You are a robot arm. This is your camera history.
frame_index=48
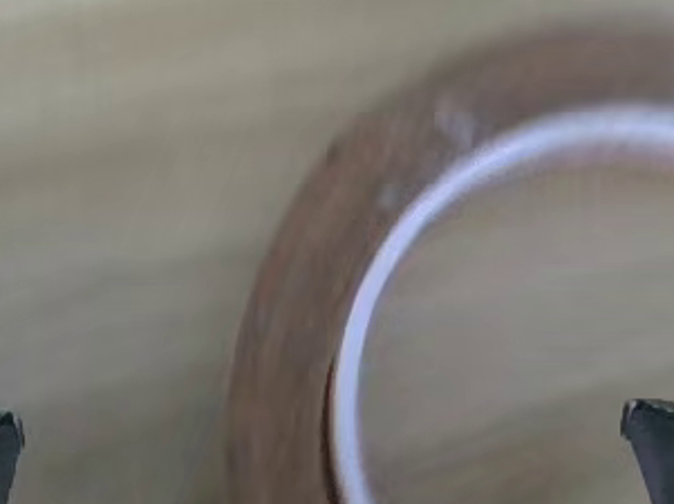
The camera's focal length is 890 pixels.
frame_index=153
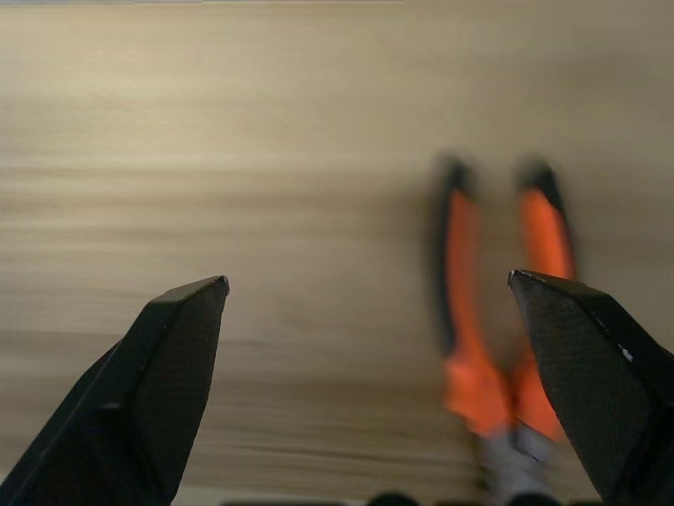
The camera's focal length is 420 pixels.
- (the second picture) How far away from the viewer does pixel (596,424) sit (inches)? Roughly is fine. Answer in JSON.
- {"answer_in": 3}
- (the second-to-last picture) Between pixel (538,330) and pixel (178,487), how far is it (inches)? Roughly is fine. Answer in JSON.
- {"answer_in": 2}
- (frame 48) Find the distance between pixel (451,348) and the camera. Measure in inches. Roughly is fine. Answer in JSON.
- {"answer_in": 5}
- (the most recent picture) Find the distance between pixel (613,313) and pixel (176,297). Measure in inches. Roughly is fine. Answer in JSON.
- {"answer_in": 3}
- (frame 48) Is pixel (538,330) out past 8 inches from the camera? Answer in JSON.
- {"answer": false}
